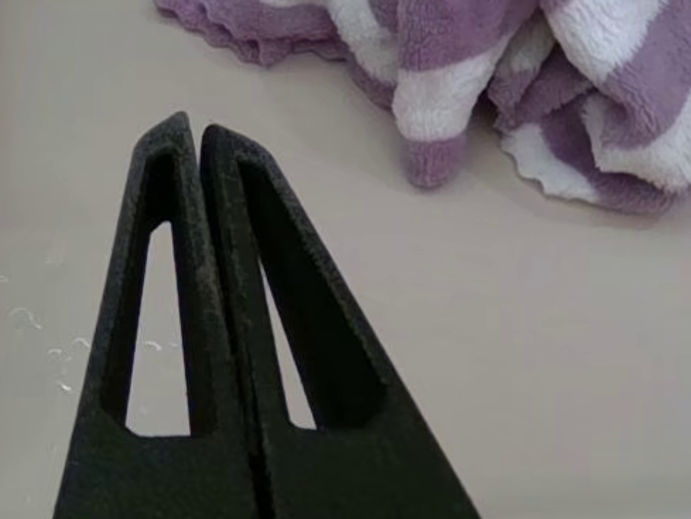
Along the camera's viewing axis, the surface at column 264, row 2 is 31.7 centimeters out.
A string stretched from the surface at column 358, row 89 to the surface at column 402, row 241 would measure 6.5 centimeters.
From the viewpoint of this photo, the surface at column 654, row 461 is 27.6 centimeters away.
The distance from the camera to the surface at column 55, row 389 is 25.9 centimeters.
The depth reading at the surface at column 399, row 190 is 31.5 centimeters.
